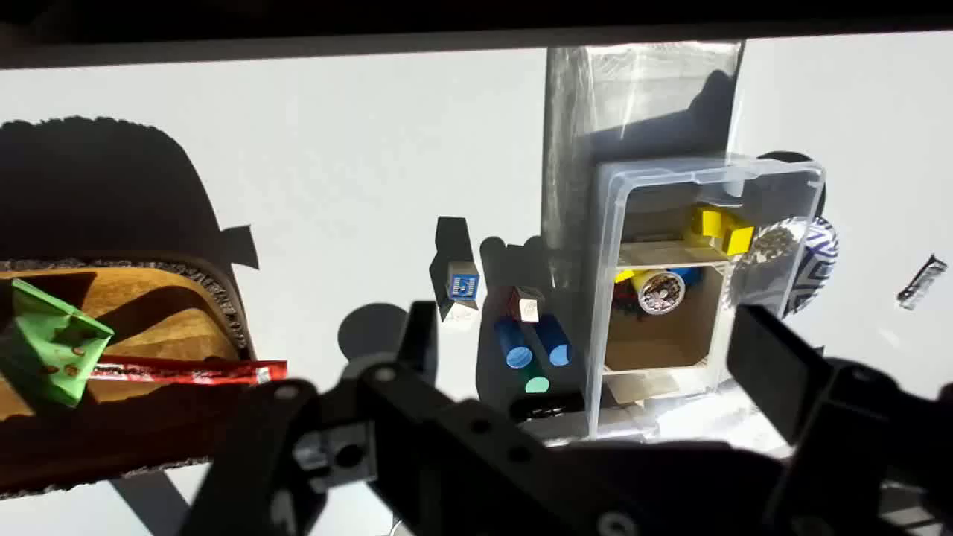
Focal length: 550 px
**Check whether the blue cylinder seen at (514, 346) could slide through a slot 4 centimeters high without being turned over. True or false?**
false

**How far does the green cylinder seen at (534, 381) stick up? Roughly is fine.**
approximately 6 centimeters

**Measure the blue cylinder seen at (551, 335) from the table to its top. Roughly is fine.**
approximately 6 centimeters

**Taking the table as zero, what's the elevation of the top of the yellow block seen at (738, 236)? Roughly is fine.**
approximately 6 centimeters

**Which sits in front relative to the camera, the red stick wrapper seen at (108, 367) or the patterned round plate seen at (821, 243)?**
the red stick wrapper

